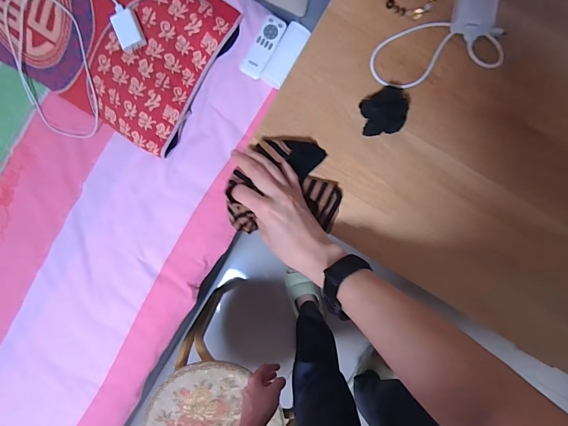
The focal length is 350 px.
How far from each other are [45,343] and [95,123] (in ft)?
1.732

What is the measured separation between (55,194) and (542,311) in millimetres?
925

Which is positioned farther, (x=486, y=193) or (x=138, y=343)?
(x=138, y=343)

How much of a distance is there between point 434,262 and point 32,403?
3.174 feet

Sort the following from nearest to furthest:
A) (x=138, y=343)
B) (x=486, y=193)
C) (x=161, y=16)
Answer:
1. (x=486, y=193)
2. (x=161, y=16)
3. (x=138, y=343)

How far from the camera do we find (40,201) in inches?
30.30

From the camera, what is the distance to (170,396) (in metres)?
0.722

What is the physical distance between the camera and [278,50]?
739 millimetres

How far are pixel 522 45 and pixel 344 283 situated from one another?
376 mm

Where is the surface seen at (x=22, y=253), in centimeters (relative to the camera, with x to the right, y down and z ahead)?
(-60.2, 9.4, 78.1)

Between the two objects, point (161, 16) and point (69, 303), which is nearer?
point (161, 16)

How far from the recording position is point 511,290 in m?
0.447

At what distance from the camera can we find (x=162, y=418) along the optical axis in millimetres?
720

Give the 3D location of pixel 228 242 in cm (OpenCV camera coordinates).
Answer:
(-12.7, 7.0, 78.5)

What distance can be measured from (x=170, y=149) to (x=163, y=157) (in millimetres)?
22

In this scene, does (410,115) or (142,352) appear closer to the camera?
(410,115)

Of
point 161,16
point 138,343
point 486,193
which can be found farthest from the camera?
point 138,343

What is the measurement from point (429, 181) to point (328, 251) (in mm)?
171

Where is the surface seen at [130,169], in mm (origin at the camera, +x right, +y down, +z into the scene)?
(-329, -91, 743)

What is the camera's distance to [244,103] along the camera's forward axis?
29.82 inches

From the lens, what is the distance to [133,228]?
0.747 metres

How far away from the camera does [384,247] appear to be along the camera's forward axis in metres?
0.452

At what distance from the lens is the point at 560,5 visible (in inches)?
17.92
